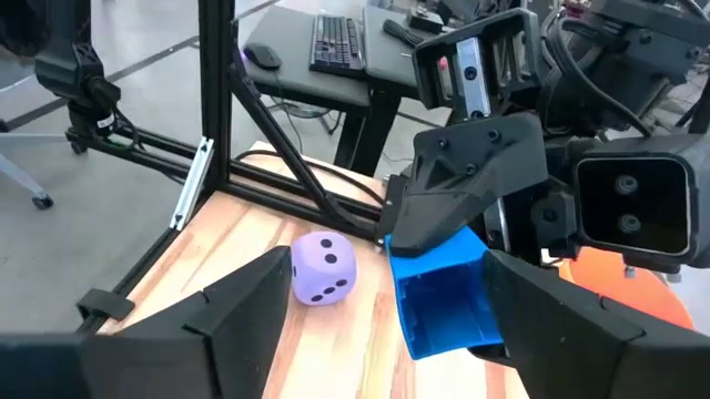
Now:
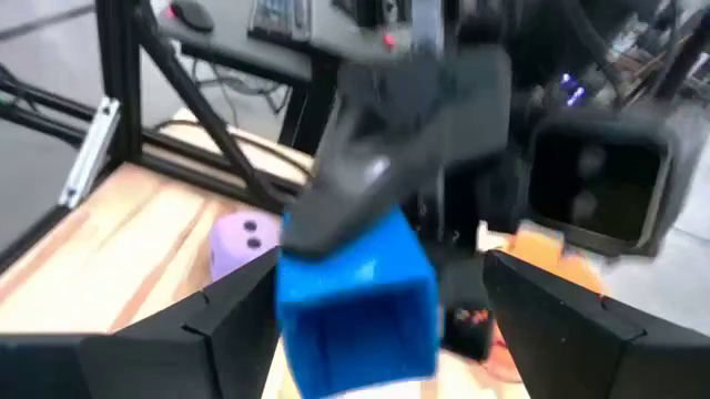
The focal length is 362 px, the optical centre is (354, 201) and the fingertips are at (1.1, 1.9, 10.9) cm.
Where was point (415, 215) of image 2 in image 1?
[483, 235]
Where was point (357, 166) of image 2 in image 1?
[435, 199]
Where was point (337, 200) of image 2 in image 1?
[424, 218]
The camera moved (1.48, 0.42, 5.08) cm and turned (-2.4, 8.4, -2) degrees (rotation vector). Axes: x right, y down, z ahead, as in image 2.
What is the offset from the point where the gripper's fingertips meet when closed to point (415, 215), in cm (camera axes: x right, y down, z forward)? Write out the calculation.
Same point in image 1: (483, 235)
Lens distortion: small, but the parallax is too slight for a reliable depth
Estimated depth ~ 15.7 cm
Right of the camera = (x - centre x) * depth / focal length = (415 - 354) * 15.7 / 362 = 2.6 cm
Down from the camera = (y - centre y) * depth / focal length = (215 - 201) * 15.7 / 362 = 0.6 cm
Offset = (right, down, depth) - fingertips = (2.6, 0.6, 15.7) - (1.1, 1.9, 10.9) = (1.5, -1.3, 4.8) cm
Between the fingers? no
